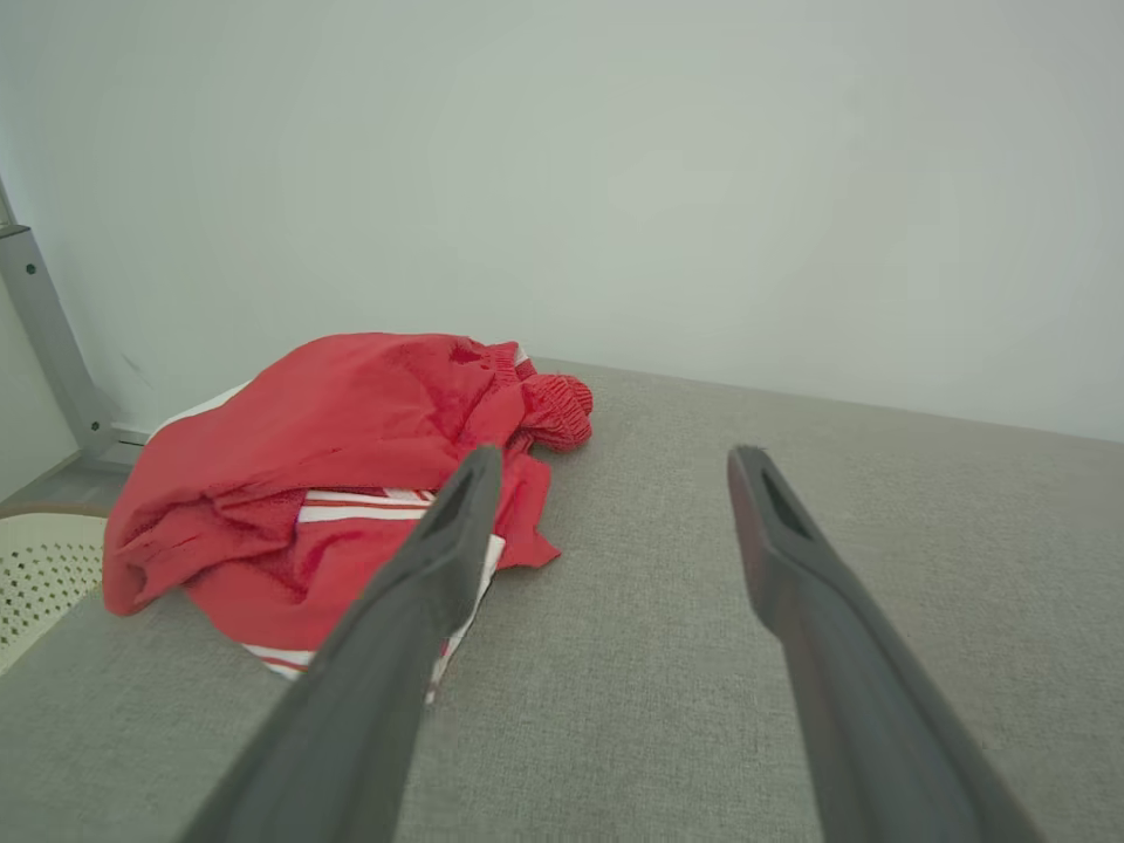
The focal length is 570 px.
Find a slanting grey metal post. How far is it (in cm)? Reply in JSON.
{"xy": [12, 241], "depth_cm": 59.3}
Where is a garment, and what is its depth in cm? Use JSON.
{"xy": [287, 478], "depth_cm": 24.2}
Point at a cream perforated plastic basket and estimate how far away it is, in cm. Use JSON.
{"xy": [38, 552], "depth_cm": 58.2}
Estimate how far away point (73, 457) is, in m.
0.73
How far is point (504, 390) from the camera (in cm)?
33.1
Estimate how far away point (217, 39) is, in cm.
53.5
